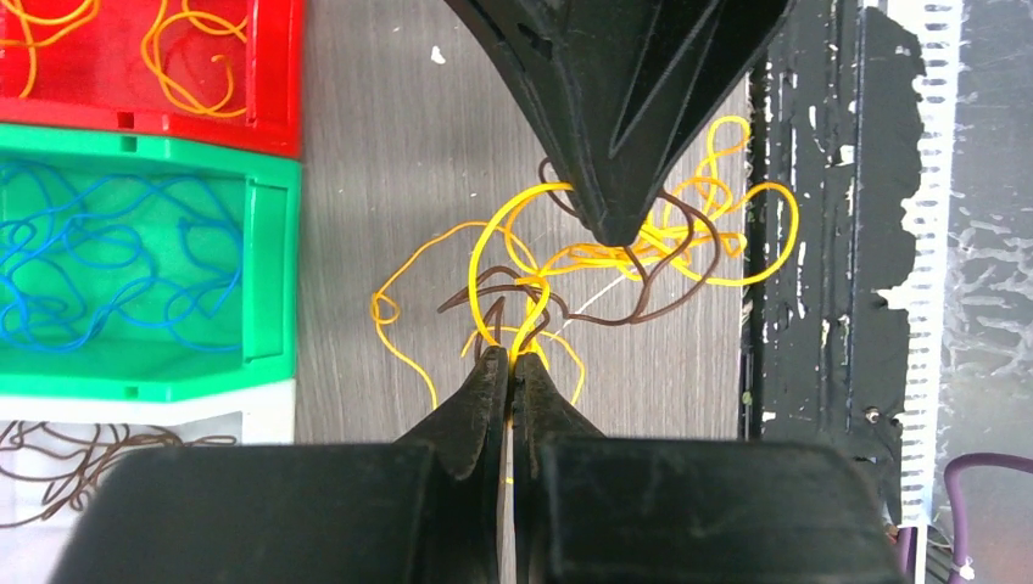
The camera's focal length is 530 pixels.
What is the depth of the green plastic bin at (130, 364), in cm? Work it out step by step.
True size ≈ 11.9 cm
Edges: (143, 400), (150, 137)
Size in pixels = √((150 − 143)² + (400 − 137)²) = 263 px
Distance from the camera = focal length × true size ÷ size in pixels = 530 × 11.9 ÷ 263 = 24.0 cm
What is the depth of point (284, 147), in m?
0.271
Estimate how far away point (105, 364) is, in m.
0.259
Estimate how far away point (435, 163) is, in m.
0.315
